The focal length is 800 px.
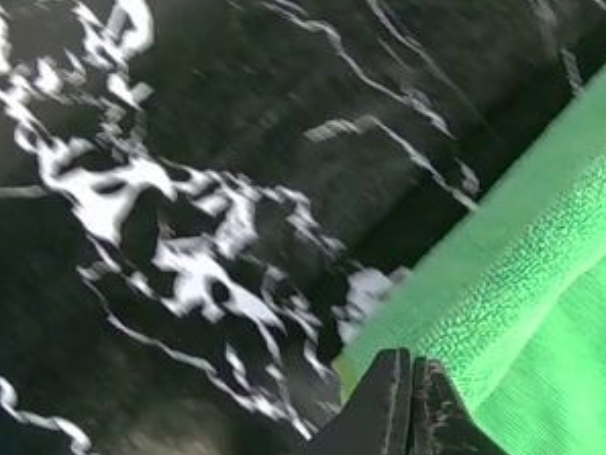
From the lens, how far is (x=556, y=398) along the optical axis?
0.239 metres

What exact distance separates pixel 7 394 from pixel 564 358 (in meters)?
0.166

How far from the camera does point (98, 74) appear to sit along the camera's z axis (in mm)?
242

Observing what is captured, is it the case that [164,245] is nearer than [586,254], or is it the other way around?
[586,254]

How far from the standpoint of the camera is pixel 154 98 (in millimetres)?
243

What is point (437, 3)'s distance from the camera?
24.7 centimetres

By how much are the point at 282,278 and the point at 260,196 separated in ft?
0.083

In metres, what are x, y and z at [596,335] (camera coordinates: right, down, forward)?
(0.093, 0.034, 0.240)

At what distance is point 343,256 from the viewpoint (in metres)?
0.245

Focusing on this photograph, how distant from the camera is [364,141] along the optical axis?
24.5cm

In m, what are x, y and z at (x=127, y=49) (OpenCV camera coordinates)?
(-0.049, -0.051, 0.243)

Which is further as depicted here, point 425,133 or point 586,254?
point 425,133

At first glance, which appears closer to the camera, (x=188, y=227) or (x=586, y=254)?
(x=586, y=254)

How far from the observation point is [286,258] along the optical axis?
24.4 cm

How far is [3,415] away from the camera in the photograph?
0.240m

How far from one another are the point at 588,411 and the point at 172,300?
0.436 ft

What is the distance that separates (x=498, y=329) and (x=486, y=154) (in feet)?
0.363

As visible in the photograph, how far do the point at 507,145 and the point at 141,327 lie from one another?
0.408ft

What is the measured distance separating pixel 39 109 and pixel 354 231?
0.315 feet

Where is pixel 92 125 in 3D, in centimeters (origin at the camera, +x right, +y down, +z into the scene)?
(-5.9, -2.9, 24.2)

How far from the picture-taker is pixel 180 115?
24.3 centimetres
